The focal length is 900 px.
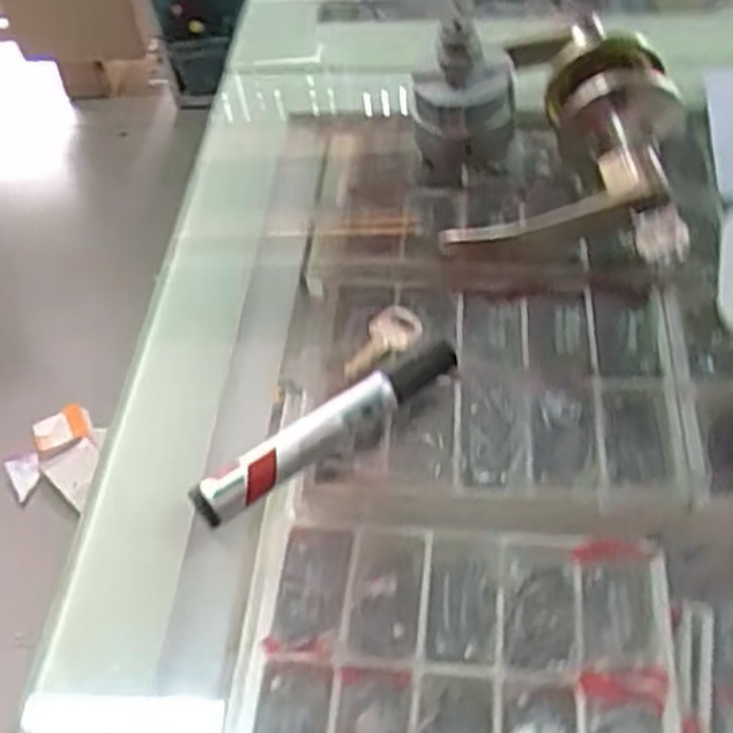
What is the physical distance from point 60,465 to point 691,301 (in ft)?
3.540

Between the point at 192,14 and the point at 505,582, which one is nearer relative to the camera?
the point at 505,582

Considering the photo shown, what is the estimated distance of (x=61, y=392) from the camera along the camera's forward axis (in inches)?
82.93

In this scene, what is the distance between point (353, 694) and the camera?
20.11 inches

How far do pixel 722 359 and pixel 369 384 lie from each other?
31.6 centimetres

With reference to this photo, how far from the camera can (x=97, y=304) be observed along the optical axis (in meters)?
2.034

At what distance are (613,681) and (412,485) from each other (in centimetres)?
15.8

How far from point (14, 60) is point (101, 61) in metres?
0.290

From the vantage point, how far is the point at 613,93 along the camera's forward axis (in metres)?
0.435

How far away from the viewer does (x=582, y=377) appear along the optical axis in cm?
60.0

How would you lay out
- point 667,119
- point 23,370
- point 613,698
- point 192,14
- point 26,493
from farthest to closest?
point 23,370 > point 192,14 > point 26,493 > point 613,698 > point 667,119

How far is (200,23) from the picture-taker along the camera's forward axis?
1832 millimetres

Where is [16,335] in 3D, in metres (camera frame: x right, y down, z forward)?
(-0.791, -0.071, 2.053)

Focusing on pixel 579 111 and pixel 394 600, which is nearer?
pixel 579 111

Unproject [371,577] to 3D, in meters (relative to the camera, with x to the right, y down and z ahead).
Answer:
(0.003, 0.126, 0.542)

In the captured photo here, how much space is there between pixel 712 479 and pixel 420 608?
19.5 cm

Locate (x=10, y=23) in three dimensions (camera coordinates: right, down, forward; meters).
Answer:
(-0.853, -0.821, 2.152)

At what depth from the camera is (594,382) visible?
59.3cm

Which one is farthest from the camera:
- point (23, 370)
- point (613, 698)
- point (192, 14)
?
point (23, 370)

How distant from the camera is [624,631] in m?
0.508

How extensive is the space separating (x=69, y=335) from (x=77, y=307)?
0.071 metres

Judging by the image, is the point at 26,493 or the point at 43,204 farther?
the point at 43,204

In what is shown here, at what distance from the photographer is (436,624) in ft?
1.718
